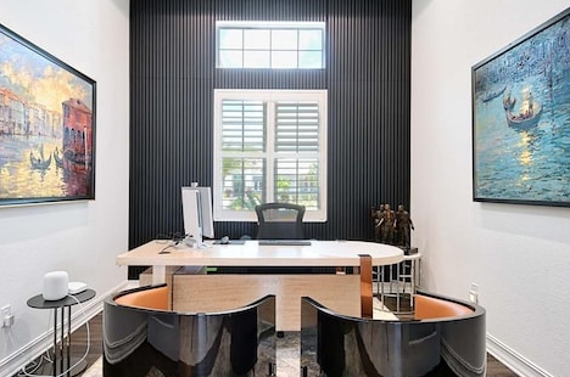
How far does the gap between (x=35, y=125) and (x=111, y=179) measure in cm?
151

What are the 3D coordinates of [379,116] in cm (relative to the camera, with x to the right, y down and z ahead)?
(111, -86, 494)

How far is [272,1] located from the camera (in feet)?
15.9

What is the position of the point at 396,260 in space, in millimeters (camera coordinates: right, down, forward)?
(722, 468, 2767)

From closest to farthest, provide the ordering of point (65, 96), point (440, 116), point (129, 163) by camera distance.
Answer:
point (65, 96)
point (440, 116)
point (129, 163)

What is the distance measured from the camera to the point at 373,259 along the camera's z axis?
8.72 ft

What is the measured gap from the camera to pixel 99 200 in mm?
3973

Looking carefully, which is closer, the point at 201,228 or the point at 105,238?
the point at 201,228

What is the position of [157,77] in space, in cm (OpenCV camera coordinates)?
(-151, -132, 485)

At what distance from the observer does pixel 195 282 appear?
2.85 m

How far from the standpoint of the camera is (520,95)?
2725 mm

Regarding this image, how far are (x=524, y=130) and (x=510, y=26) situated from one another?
2.58 feet

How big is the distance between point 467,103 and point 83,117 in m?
3.29

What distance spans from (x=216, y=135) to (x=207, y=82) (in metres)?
0.64

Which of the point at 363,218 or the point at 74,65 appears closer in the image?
the point at 74,65

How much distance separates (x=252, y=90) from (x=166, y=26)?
127cm

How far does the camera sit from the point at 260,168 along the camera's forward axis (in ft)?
16.2

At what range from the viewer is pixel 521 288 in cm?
277

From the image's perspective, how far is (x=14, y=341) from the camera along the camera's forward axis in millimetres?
2614

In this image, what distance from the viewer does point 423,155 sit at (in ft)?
15.0

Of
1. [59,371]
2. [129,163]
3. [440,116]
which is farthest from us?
[129,163]

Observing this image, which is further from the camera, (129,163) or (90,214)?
(129,163)

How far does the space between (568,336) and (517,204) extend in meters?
0.83
